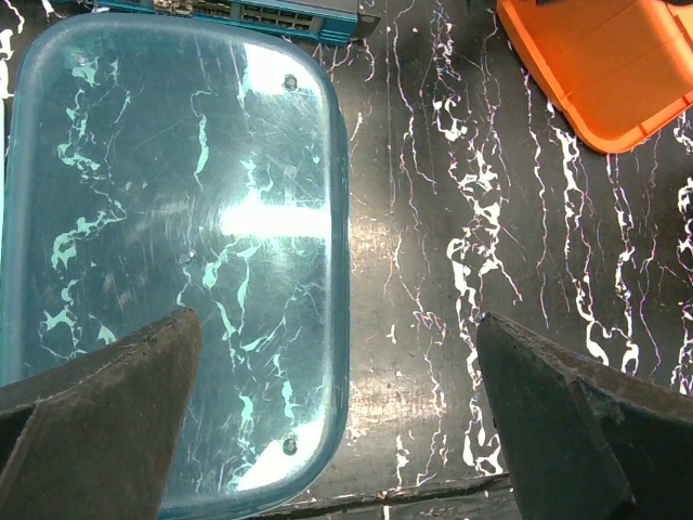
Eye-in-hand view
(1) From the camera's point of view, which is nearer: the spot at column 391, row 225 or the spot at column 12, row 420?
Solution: The spot at column 12, row 420, I think.
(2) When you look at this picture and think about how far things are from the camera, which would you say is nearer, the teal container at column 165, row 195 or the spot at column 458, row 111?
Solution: It looks like the teal container at column 165, row 195 is nearer.
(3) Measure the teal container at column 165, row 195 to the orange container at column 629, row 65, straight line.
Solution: Straight line: 0.40 m.
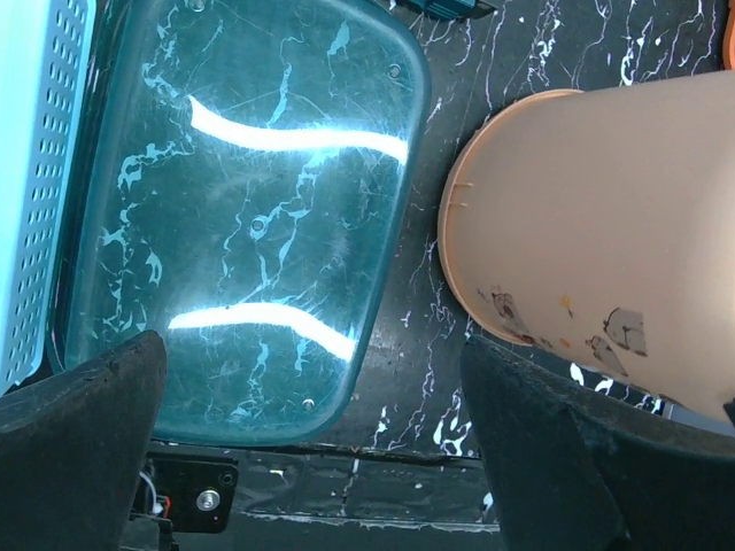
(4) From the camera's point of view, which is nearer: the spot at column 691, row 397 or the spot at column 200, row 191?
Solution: The spot at column 691, row 397, I think.
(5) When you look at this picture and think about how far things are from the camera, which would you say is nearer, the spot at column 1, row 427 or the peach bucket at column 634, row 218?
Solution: It looks like the spot at column 1, row 427 is nearer.
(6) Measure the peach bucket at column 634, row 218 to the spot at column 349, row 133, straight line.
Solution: Straight line: 0.22 m.
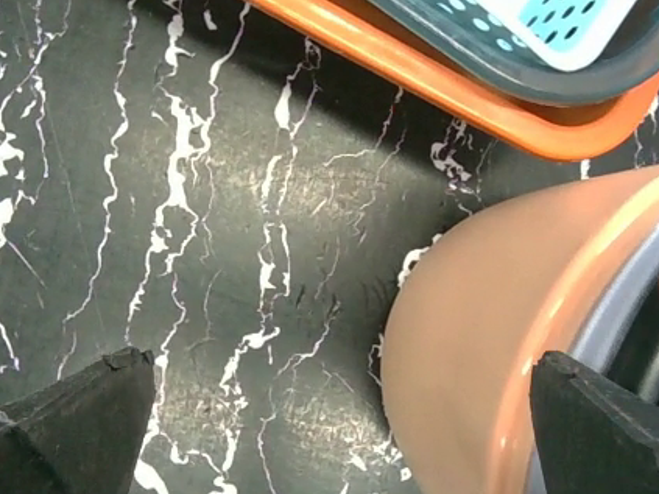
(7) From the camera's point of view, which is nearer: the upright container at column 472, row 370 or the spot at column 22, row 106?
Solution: The upright container at column 472, row 370, I think.
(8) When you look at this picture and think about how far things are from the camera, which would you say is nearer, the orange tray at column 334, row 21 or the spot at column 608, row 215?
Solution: It looks like the spot at column 608, row 215 is nearer.
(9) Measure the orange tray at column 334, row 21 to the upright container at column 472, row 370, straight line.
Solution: Straight line: 0.17 m.
